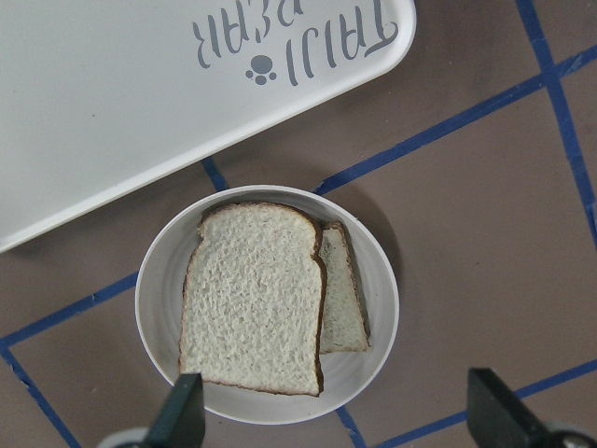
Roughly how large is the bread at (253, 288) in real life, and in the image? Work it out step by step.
Actual size ≈ 13.4 cm
Edges: (250, 389), (257, 203)
Size in pixels = √((257 − 250)² + (389 − 203)²) = 186 px
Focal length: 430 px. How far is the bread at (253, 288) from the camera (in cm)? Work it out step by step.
Depth = focal length × actual size ÷ size in pixels = 430 × 13.4 ÷ 186 = 31.0 cm
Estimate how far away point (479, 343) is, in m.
0.359
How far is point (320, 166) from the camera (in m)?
0.322
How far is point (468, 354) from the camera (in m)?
0.363
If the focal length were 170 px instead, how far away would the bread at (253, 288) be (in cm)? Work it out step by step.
Depth = focal length × actual size ÷ size in pixels = 170 × 13.4 ÷ 186 = 12.2 cm
